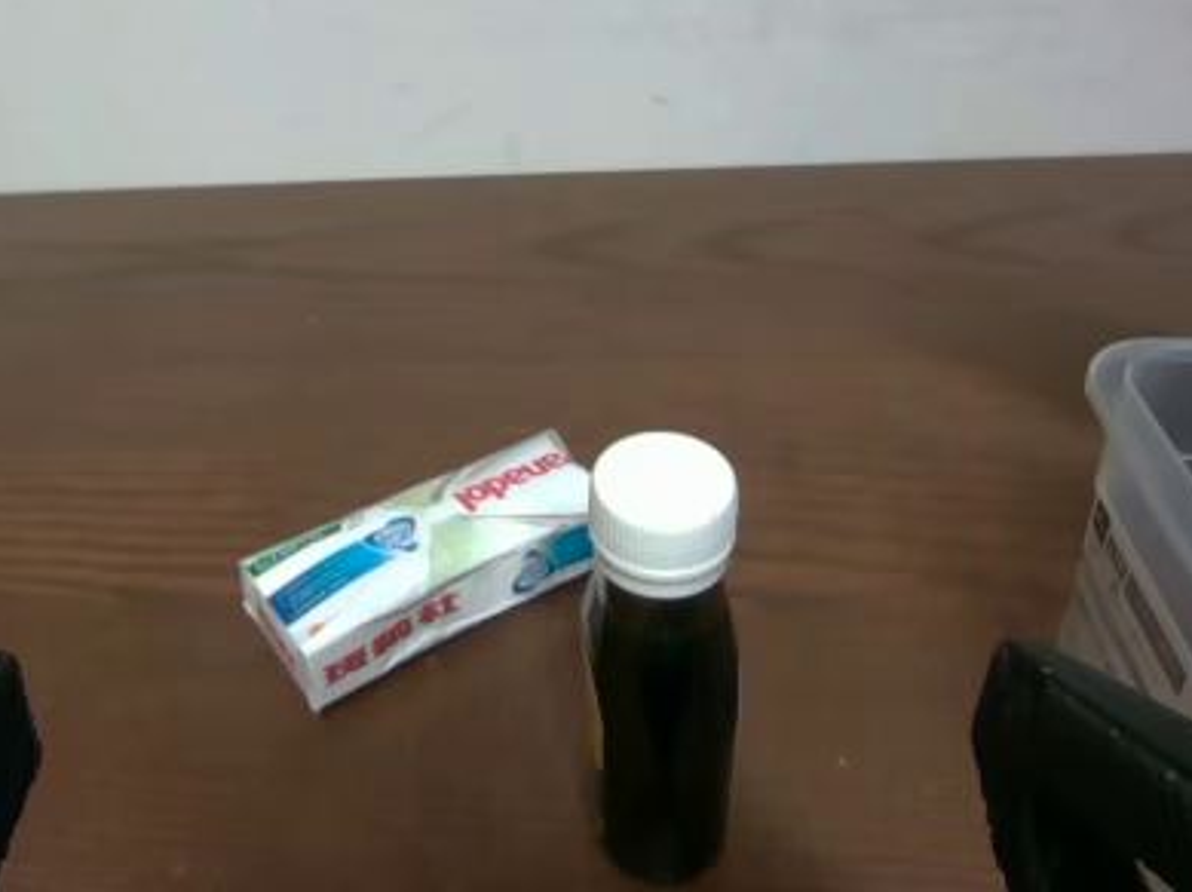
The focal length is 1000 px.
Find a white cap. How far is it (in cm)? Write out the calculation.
Pixel: (666, 482)
Endpoints: (663, 433), (663, 596)
Span in the image = 596 - 433 = 163 px
True span ≈ 3.3 cm
Depth = focal length × true span / span in the image = 1000 × 3.3 / 163 = 20.2 cm
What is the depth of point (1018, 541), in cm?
32.7
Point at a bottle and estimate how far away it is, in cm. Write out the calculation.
Pixel: (660, 642)
Endpoints: (586, 657), (736, 657)
Span in the image = 736 - 586 = 150 px
True span ≈ 3.1 cm
Depth = focal length × true span / span in the image = 1000 × 3.1 / 150 = 20.7 cm
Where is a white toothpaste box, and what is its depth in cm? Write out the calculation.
Pixel: (381, 583)
Endpoints: (395, 498), (461, 630)
Span in the image = √((461 - 395)² + (630 - 498)²) = 148 px
True span ≈ 4.5 cm
Depth = focal length × true span / span in the image = 1000 × 4.5 / 148 = 30.4 cm
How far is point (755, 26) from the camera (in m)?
0.560
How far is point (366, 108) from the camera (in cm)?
61.2
